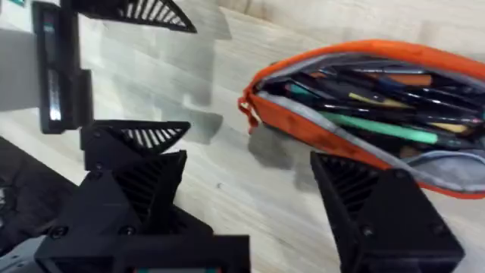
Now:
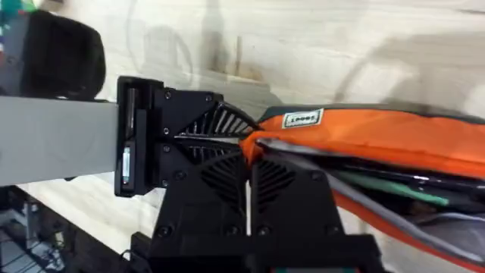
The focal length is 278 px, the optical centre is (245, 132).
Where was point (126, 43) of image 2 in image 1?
out of view
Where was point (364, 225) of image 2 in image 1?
hidden
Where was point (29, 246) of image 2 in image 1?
out of view
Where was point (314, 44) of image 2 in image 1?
out of view
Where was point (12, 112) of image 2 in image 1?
out of view
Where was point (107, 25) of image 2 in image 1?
out of view
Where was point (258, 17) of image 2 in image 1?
out of view
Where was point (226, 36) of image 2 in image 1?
out of view
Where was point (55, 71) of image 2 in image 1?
out of view
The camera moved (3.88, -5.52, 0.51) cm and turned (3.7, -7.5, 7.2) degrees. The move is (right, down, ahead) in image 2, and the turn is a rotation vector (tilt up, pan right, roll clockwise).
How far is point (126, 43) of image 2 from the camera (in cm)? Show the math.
Match in image 1: out of view, so can't triangulate
Depth by eye ≈ 41.1 cm
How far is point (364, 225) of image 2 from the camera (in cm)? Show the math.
Match in image 1: hidden, so can't triangulate
Depth by eye ≈ 29.2 cm
